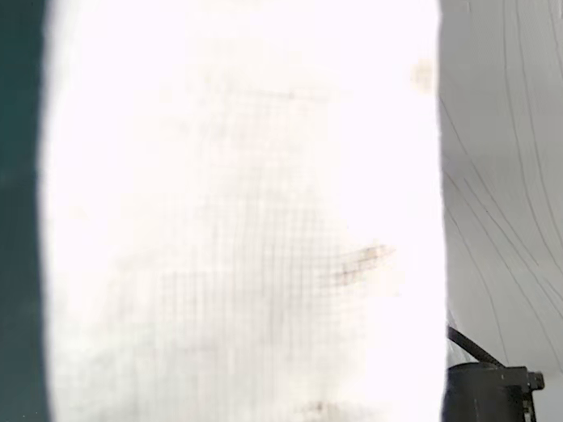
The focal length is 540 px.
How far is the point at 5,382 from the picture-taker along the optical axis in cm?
23.4

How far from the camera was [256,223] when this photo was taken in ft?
0.202

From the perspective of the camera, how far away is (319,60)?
0.062m

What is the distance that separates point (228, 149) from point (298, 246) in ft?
0.043

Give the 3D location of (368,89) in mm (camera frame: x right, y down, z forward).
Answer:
(10, -13, 64)

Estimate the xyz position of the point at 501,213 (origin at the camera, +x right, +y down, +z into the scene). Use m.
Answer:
(0.251, 0.003, 0.607)

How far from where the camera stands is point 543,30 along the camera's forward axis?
51.8 cm

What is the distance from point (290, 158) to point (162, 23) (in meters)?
0.019

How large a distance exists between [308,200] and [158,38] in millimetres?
23

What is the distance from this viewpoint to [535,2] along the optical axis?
51.2 cm

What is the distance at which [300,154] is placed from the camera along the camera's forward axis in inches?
2.43

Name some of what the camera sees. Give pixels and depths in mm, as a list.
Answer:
- white cloth (243,207): 61 mm

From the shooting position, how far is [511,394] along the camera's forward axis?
0.354 metres

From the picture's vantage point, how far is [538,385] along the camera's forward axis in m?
0.355
